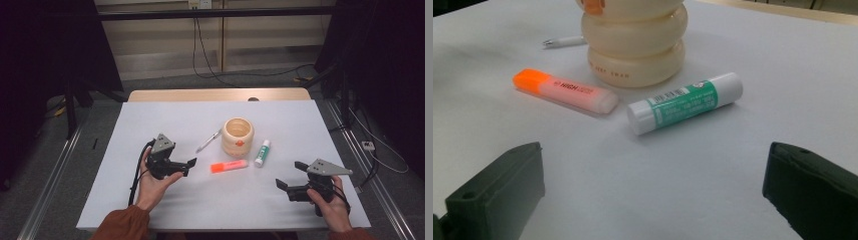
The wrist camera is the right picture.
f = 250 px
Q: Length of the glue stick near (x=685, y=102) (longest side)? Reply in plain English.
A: Physically, the glue stick near (x=685, y=102) is about 96 mm in length.
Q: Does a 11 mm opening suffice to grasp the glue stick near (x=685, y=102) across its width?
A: No
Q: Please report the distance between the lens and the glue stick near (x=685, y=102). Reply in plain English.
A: The z-distance from the camera to the glue stick near (x=685, y=102) is 189 mm.
